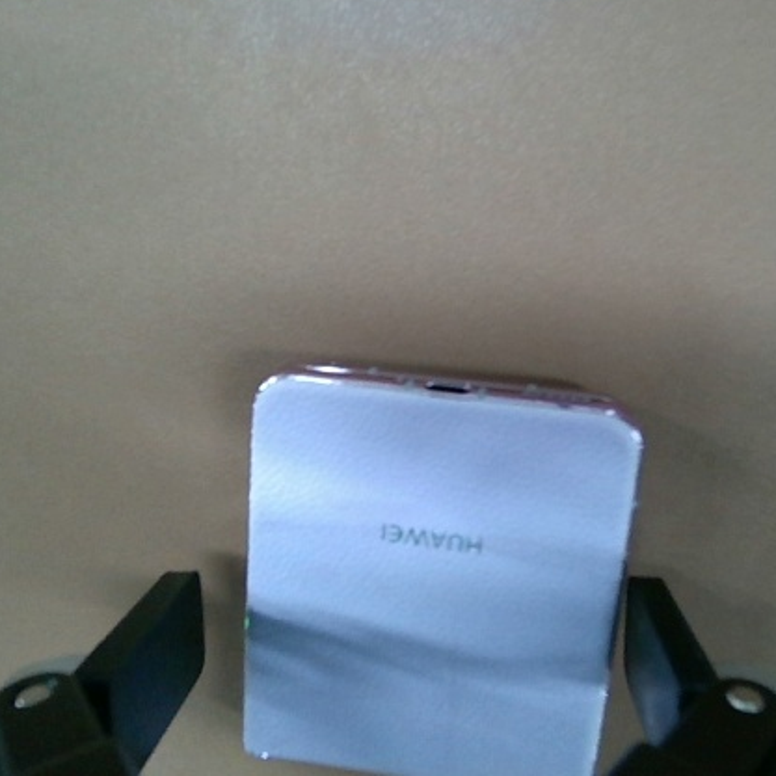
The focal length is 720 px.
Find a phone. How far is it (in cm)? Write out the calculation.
Position in the image: (440, 520)
Opposite edges: (249, 558), (619, 593)
Size in the image = √((619 − 249)² + (593 − 558)²) = 372 px
Actual size ≈ 7.1 cm
Distance from the camera = focal length × actual size ÷ size in the image = 720 × 7.1 ÷ 372 = 13.7 cm
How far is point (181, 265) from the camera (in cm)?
14.8
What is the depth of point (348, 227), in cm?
14.6
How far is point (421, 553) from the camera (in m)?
0.137
